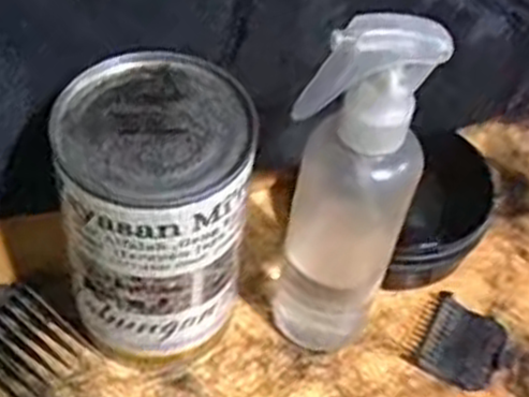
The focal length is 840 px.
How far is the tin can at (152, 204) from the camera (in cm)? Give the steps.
Opposite edges: (152, 51), (152, 359)
Actual span ~ 14.8 cm
Apparent span = 359 - 51 = 308 px
Distance from the camera = focal length * actual span / apparent span = 840 * 14.8 / 308 = 40.4 cm
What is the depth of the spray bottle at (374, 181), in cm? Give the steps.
Opposite edges: (389, 12), (306, 350)
Actual span ~ 15.9 cm
Apparent span = sqrt((389 - 306)**2 + (350 - 12)**2) = 348 px
Distance from the camera = focal length * actual span / apparent span = 840 * 15.9 / 348 = 38.4 cm
